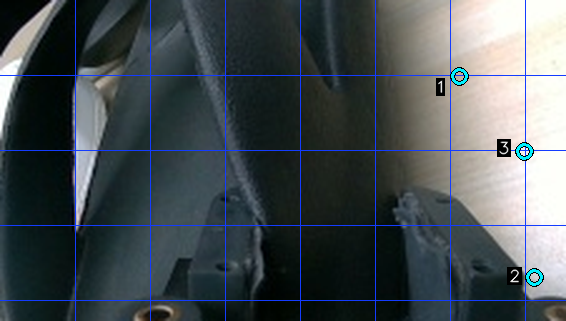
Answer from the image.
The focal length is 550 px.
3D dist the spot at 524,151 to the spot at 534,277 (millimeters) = 34
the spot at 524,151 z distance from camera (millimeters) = 135
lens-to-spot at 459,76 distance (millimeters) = 164
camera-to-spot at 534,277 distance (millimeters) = 116
